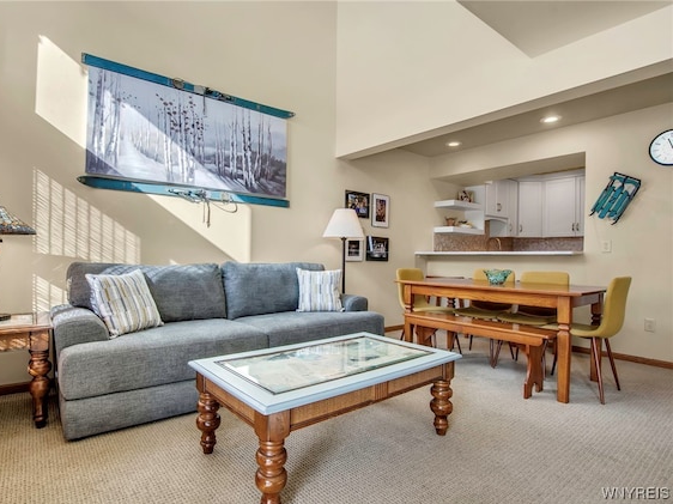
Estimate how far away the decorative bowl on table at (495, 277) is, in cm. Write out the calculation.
Edge pixels: (483, 272), (511, 272)
Actual size ≈ 23.5 cm
Size in the image = 511 - 483 = 28 px
Focal length ≈ 380 px
Distance = focal length × actual size / size in the image = 380 × 23.5 / 28 = 318.9 cm
